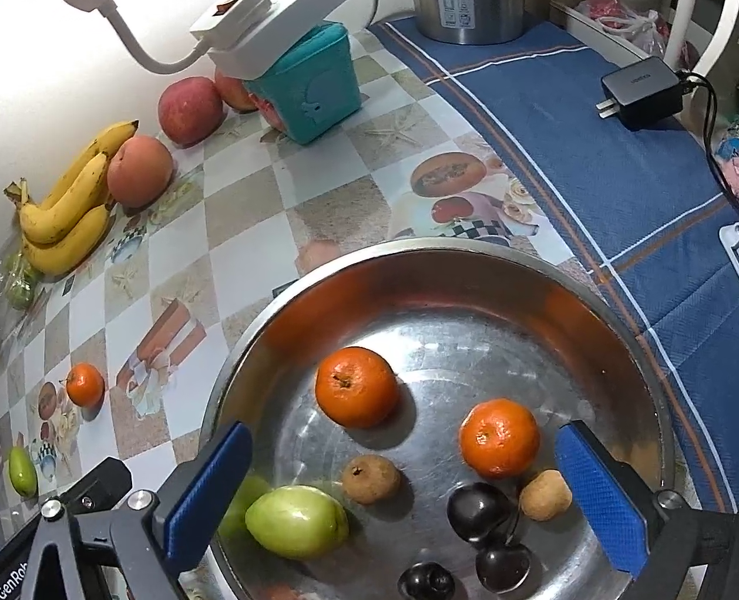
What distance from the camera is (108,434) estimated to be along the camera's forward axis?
0.22 meters

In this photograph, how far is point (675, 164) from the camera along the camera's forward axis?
19.9cm

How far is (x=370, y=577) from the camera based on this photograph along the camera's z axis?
149mm

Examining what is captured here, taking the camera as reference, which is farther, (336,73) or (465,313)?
(336,73)

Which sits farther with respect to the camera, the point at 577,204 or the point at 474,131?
the point at 474,131

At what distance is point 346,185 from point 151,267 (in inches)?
7.16

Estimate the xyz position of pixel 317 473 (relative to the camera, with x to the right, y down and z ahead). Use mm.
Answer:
(-30, 94, 179)

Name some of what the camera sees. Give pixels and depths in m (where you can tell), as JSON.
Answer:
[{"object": "steel bowl", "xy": [438, 249], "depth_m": 0.177}, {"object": "green fruit", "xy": [297, 522], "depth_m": 0.138}, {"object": "black charger", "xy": [640, 87], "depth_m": 0.189}, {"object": "white power strip", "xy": [280, 15]}]

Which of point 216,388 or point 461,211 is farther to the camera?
point 461,211

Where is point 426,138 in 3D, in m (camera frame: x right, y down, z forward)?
(0.041, -0.124, 0.253)

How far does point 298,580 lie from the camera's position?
0.492 feet

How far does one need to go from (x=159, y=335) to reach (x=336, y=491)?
0.576 feet

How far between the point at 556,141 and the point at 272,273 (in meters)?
0.23

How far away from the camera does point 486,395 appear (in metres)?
0.17

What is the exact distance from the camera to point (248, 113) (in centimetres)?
33.3

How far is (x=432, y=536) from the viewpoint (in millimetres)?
152

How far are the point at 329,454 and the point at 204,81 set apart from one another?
37.1 centimetres

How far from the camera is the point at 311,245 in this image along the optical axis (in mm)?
234
